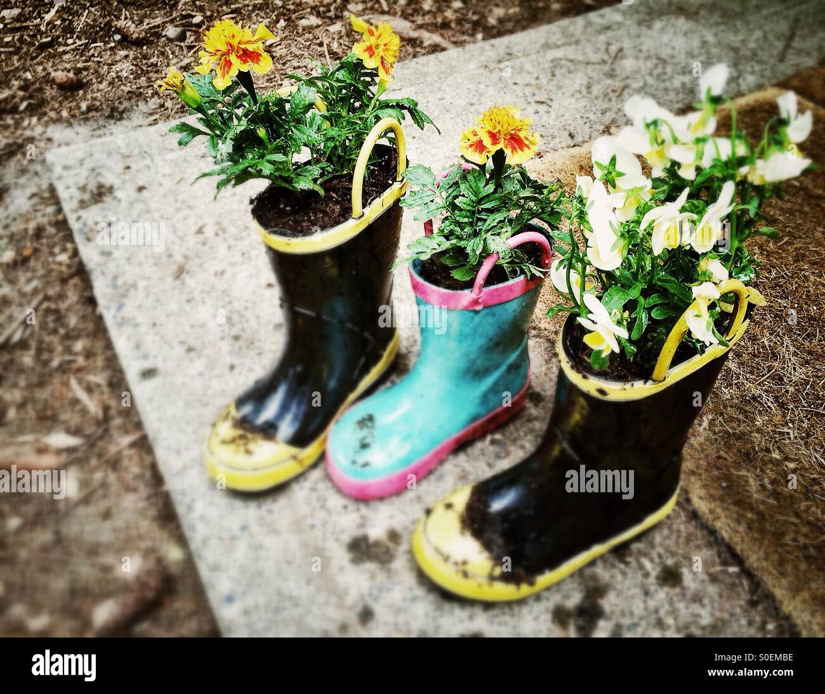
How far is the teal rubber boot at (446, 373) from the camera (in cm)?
72.1
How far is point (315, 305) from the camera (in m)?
0.72
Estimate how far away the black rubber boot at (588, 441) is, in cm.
67.8
